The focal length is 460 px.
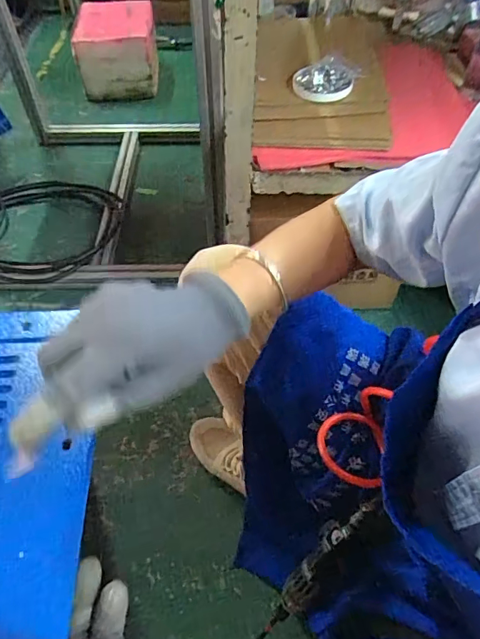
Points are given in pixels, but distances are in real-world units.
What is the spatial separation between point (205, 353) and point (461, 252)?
0.183m

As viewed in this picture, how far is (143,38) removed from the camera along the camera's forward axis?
1.466 m

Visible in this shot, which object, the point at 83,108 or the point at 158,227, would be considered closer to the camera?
the point at 158,227

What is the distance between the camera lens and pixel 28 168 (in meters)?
1.322

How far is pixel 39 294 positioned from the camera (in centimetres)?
103.5

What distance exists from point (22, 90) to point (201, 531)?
1.468 m

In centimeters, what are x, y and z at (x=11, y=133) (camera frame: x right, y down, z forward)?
(-63.5, -51.8, 128.4)

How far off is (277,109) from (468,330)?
57.6 centimetres

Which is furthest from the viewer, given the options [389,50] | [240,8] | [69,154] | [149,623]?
[69,154]

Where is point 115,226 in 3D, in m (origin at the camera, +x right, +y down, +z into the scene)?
(-0.293, -0.219, 1.082)

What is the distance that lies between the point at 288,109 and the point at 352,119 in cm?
10.4

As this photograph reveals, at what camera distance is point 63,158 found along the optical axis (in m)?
1.368

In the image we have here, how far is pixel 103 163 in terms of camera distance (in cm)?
134.6

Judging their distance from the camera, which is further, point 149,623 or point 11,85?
point 11,85

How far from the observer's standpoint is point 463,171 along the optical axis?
0.893 feet

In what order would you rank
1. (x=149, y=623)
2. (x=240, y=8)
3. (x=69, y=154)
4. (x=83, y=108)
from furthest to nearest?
(x=83, y=108) > (x=69, y=154) > (x=149, y=623) > (x=240, y=8)

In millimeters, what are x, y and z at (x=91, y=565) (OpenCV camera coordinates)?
(-91, 151, 283)

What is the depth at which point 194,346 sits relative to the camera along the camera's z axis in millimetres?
305

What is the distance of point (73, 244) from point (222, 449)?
0.702 m

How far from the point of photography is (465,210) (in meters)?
0.278

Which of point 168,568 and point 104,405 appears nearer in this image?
point 104,405

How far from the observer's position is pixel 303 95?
2.495ft

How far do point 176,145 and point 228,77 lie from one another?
885mm
